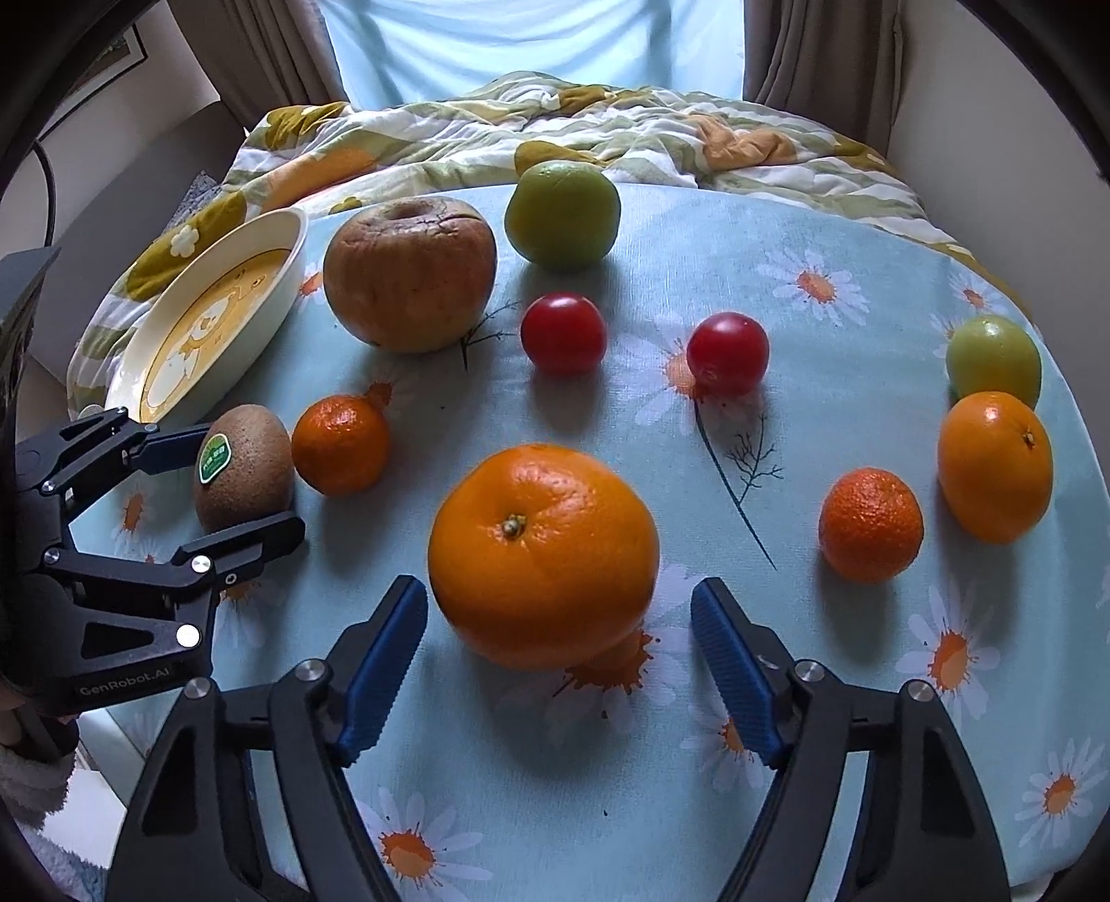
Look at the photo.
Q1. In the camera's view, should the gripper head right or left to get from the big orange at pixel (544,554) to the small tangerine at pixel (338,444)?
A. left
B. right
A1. A

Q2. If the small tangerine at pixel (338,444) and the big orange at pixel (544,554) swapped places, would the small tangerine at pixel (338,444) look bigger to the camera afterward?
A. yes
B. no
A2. A

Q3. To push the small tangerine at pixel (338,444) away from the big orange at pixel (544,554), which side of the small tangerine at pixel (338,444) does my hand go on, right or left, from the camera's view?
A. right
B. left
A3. A

